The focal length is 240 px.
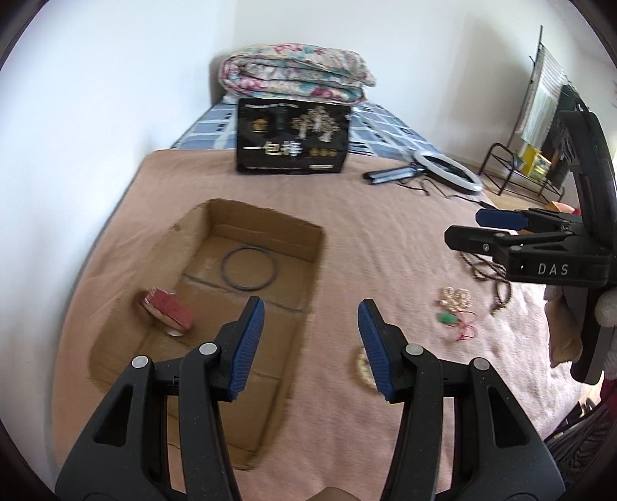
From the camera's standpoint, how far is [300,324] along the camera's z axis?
9.54 inches

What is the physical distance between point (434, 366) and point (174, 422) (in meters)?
0.22

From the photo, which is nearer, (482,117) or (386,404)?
(386,404)

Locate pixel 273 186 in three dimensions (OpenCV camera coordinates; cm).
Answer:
(-6.7, -10.8, 43.7)

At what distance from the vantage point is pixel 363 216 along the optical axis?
407mm

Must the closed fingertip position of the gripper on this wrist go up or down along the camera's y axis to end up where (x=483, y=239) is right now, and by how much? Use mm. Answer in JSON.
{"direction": "up", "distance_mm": 37}

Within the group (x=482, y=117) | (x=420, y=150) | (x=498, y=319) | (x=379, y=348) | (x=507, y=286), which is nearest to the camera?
(x=379, y=348)

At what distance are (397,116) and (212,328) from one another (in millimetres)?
1798

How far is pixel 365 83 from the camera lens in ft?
3.04

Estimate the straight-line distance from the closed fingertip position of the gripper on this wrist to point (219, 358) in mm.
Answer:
68

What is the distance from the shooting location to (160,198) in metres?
0.37

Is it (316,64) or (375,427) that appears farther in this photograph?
(316,64)

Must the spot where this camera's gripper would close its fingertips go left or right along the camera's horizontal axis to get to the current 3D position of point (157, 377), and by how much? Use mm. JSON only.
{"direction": "left", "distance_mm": 52}

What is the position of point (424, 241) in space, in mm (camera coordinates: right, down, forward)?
(201, -4, 384)

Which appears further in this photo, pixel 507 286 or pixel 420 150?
pixel 420 150

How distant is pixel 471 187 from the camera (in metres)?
0.55

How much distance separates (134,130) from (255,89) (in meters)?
0.69

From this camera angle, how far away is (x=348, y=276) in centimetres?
30.9

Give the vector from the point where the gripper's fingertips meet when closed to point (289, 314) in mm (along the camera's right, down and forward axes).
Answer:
(-21, 43, 123)

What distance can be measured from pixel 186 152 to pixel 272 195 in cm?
26.8

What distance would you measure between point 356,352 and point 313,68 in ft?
3.61

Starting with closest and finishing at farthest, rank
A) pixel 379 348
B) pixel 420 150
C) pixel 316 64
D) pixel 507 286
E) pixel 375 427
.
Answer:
1. pixel 379 348
2. pixel 375 427
3. pixel 507 286
4. pixel 420 150
5. pixel 316 64

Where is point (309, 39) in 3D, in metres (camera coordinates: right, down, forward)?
(0.002, -1.249, 1.063)

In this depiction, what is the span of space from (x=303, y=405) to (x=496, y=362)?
272mm

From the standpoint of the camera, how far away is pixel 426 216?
17.39 inches

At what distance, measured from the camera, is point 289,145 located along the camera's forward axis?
437 millimetres

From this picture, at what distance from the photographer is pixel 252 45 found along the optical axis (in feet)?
2.52
